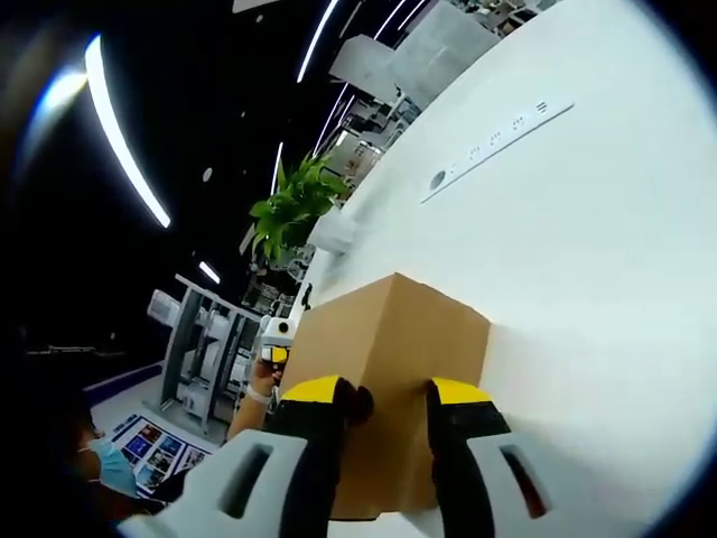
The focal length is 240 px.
If I'm looking through this camera, how far away is point 515,367? Tell me briefly.
13.0 centimeters, roughly.

How far does the camera sit from point 389,251? Tell me briefly.
Roughly 42.8 centimeters from the viewpoint.

Of point 184,328 and point 347,244, which lies nearer to the camera? Tell me briefly.
Closer: point 347,244

Work out how far point 404,269 is from the camera's viewpoint. Tell me briefly.
Around 34.4 centimeters.

